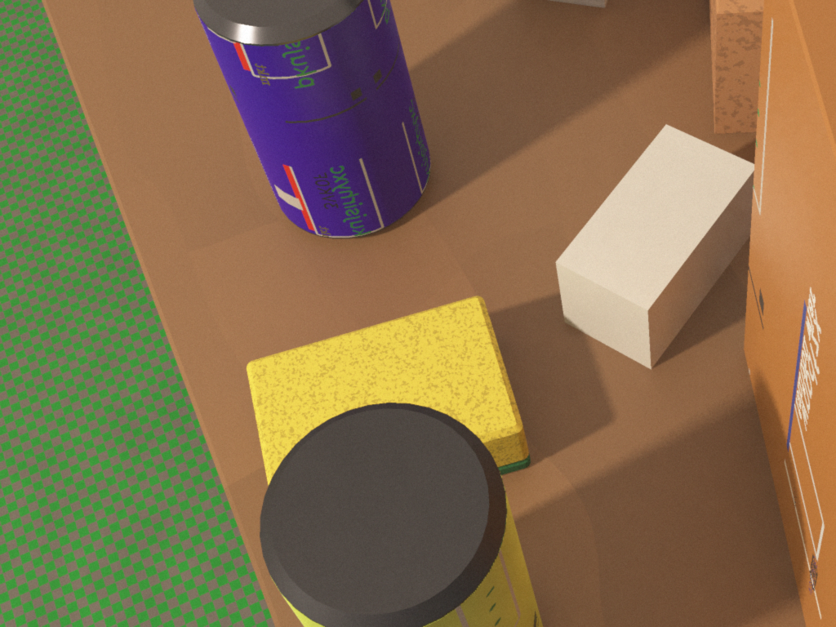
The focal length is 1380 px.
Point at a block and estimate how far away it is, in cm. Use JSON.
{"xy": [657, 245], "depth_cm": 48.4}
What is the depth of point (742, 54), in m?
0.515
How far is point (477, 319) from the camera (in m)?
0.493
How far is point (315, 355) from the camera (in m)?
0.496
